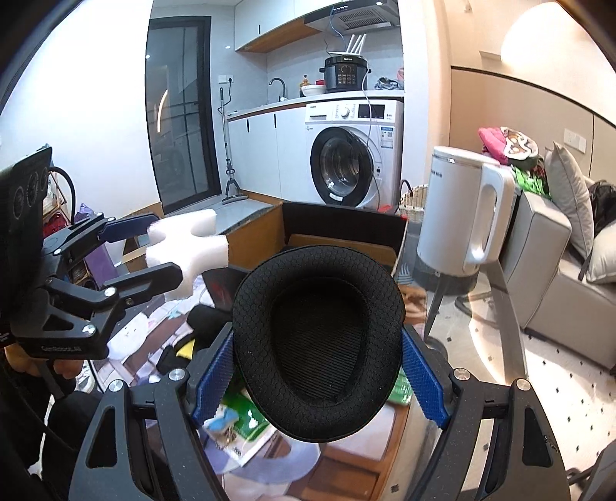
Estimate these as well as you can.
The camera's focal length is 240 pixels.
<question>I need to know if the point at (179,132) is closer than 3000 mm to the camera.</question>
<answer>Yep.</answer>
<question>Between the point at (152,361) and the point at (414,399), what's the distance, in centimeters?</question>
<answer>Straight line: 34.6 cm.</answer>
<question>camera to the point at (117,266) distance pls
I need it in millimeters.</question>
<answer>Looks like 1153 mm.</answer>
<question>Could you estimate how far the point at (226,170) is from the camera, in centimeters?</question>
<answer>215.0 cm from the camera.</answer>
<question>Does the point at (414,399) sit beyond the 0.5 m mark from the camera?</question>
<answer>Nope.</answer>
